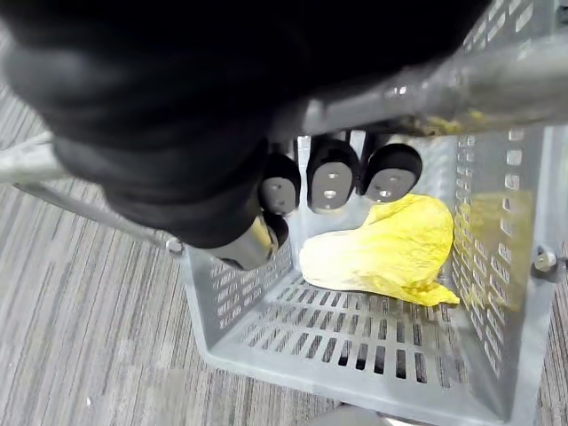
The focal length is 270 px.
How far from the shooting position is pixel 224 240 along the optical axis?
82 mm

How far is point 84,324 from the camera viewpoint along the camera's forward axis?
31.25 inches

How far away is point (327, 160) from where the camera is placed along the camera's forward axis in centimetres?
8.6

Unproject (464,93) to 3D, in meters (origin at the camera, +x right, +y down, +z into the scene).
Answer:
(0.039, -0.027, 0.056)

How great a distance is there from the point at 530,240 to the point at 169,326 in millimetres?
798

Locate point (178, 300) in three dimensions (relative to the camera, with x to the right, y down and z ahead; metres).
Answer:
(-0.283, 0.222, 0.773)

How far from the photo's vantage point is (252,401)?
0.62 m

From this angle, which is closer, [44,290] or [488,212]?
[488,212]

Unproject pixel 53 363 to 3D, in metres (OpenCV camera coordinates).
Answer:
(-0.643, 0.403, 0.763)

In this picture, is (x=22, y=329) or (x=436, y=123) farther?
(x=22, y=329)

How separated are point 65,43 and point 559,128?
6.90 inches

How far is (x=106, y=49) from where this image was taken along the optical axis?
0.137ft

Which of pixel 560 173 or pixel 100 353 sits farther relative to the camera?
pixel 100 353

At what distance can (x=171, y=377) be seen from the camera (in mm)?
687

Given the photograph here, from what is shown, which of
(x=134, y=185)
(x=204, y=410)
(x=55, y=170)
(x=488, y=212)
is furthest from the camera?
(x=204, y=410)

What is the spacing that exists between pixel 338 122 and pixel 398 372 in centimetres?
21.6

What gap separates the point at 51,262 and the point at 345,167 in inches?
44.77

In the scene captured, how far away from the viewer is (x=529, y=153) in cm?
13.3

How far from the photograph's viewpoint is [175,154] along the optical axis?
5.4 cm

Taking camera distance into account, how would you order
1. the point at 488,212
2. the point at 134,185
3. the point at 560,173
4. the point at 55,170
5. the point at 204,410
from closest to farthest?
the point at 134,185 < the point at 55,170 < the point at 560,173 < the point at 488,212 < the point at 204,410

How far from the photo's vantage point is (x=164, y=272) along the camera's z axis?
0.82 meters

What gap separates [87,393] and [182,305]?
1.087 feet

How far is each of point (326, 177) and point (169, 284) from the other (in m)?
0.81
